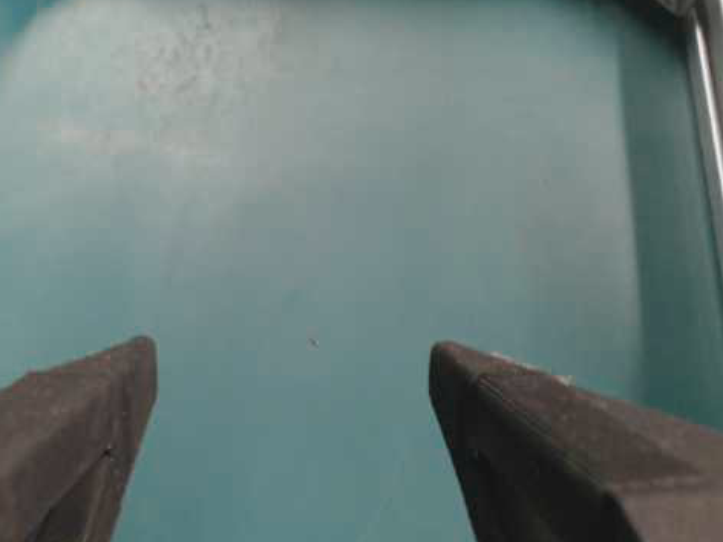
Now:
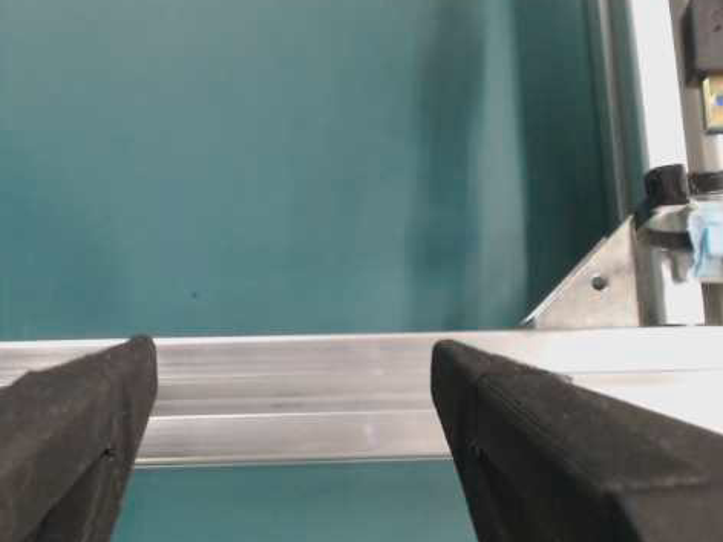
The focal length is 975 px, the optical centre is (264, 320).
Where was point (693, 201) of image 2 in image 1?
out of view
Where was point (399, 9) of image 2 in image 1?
hidden
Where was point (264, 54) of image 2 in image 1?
[404, 532]
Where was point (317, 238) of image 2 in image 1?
out of view
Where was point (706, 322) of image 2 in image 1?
out of view
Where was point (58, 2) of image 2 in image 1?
[192, 456]
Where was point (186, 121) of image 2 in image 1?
out of view
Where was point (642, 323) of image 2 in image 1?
out of view
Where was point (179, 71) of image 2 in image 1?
out of view
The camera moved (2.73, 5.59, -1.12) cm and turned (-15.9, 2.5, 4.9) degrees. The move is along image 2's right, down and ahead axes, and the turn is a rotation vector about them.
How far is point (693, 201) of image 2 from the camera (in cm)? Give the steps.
Same point in image 1: out of view, so can't triangulate
Depth by eye ≈ 18.1 cm
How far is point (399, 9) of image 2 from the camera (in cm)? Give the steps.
Same point in image 1: hidden, so can't triangulate
Depth by eye ≈ 28.0 cm
